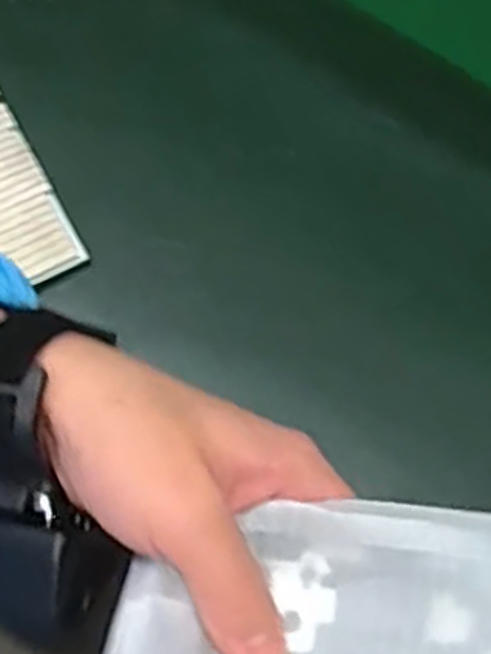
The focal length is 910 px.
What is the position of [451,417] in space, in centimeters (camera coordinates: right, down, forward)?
(9.8, 4.3, 42.4)

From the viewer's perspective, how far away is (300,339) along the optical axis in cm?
44.4

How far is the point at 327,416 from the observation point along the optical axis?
1.430ft

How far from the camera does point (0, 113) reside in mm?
499

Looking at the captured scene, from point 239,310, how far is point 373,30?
0.173 meters

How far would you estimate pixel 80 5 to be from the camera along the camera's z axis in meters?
0.537

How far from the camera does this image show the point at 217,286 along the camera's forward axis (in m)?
0.455

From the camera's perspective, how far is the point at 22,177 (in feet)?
1.588

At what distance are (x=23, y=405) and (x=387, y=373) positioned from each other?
0.198 m

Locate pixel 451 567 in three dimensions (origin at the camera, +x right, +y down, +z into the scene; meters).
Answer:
(0.067, 0.078, 0.287)

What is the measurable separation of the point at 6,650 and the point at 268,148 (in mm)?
264

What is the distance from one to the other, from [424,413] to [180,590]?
0.185 meters

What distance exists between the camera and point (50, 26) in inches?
21.00

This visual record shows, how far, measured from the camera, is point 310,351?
0.443 m

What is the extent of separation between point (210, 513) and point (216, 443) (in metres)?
0.024

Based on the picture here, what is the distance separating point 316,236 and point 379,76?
0.097m

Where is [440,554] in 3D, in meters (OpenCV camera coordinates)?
(0.063, 0.073, 0.287)

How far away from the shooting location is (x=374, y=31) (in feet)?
1.612
